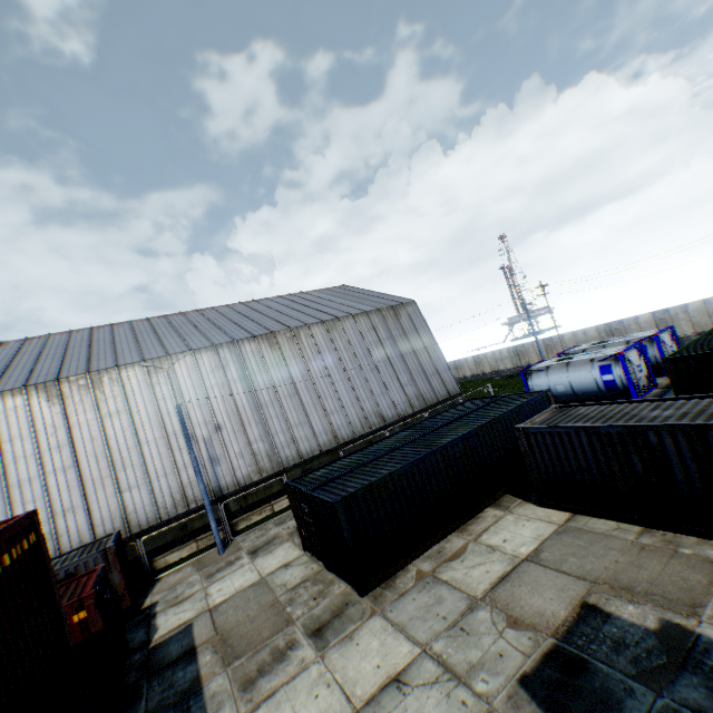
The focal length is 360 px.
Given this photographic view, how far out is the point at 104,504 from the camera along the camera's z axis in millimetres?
19000

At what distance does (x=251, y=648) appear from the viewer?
10.2 m

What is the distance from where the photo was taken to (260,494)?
2236cm

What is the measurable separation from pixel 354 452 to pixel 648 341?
22.0 meters

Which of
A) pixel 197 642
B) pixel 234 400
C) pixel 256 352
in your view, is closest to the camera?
pixel 197 642

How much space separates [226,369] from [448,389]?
18.6 meters

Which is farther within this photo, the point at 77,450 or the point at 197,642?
the point at 77,450

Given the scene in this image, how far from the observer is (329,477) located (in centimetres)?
1452

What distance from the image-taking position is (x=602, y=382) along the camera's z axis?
2233 cm

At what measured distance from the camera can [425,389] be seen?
100 feet

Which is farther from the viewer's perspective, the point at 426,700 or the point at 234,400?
the point at 234,400

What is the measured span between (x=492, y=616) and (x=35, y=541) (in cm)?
997

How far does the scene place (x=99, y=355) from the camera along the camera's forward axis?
23.9 meters

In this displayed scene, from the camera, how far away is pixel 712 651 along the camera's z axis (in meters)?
6.36

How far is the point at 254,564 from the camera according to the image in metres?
15.6

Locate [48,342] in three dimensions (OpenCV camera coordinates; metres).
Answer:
(-23.71, -1.07, 27.44)

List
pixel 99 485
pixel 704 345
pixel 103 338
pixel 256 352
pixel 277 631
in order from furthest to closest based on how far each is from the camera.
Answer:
1. pixel 103 338
2. pixel 256 352
3. pixel 99 485
4. pixel 704 345
5. pixel 277 631

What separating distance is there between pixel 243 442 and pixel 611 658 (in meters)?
20.3

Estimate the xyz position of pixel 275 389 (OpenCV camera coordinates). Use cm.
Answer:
(-571, 232, 2519)

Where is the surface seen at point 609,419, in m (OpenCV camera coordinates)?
(7.83, 1.94, 11.02)

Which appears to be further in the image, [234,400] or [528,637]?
[234,400]

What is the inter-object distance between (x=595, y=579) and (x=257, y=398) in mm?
20396

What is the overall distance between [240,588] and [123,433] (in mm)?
12108
